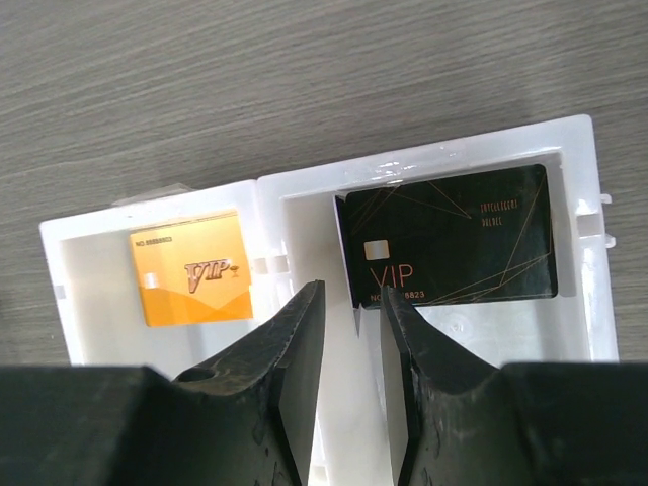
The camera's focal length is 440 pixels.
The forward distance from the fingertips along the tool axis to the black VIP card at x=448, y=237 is four centimetres.
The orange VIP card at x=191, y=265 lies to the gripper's left.
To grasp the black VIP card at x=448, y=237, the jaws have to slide right.
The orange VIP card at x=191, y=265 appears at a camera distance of twenty-three centimetres.
